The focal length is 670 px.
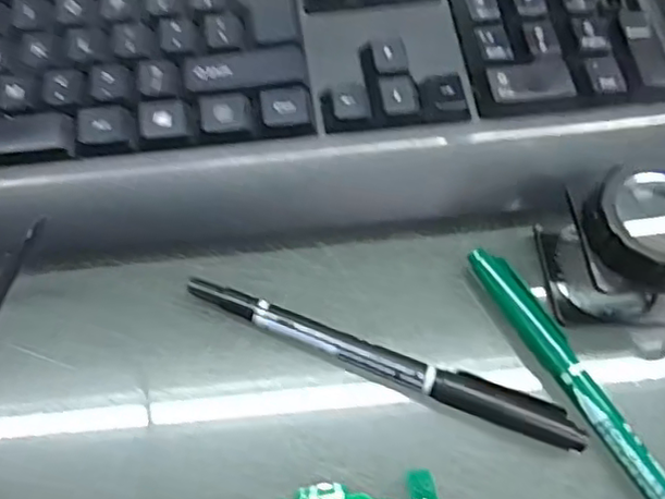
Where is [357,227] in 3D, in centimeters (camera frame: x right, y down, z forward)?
(0.9, -1.0, 27.0)

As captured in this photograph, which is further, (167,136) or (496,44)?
(496,44)

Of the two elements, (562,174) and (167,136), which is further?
(562,174)

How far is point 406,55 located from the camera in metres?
0.271

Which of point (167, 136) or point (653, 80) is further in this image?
point (653, 80)

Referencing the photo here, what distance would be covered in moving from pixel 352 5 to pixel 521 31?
68mm

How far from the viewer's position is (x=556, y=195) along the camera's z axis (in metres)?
0.280

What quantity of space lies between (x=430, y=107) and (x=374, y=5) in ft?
0.170

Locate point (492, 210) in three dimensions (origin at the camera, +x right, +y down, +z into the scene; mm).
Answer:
(61, -16, 279)

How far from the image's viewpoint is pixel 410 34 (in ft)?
0.903

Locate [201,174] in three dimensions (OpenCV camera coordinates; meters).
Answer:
(-0.052, -0.030, 0.258)

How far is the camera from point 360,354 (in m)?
0.245

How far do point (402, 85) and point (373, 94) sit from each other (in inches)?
0.47

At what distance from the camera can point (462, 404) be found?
0.243m

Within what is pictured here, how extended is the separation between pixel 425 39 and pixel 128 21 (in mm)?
122

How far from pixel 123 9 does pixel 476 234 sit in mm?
171

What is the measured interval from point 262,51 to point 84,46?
0.074 meters

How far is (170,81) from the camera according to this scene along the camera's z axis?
0.834 ft

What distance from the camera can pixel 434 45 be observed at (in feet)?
0.902

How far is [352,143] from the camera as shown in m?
0.263

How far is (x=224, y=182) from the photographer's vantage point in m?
0.259
